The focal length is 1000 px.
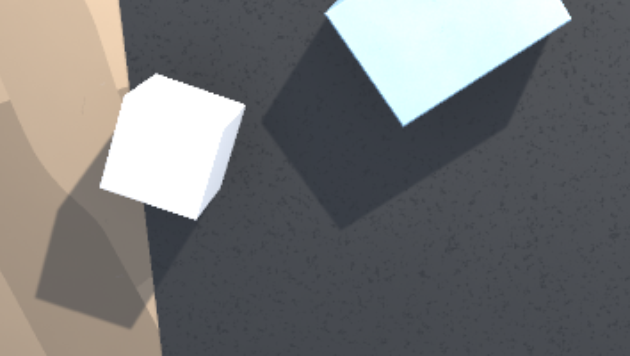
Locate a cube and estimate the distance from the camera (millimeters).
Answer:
(171,145), 441 millimeters

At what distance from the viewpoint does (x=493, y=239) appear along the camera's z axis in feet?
1.568

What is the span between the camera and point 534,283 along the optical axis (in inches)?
18.97

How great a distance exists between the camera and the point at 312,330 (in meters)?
0.508

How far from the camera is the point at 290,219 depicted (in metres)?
0.491

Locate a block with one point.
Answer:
(447, 11)

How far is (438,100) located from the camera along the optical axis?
41.9 cm

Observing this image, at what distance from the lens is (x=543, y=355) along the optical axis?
1.618 ft

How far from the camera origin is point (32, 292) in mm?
524
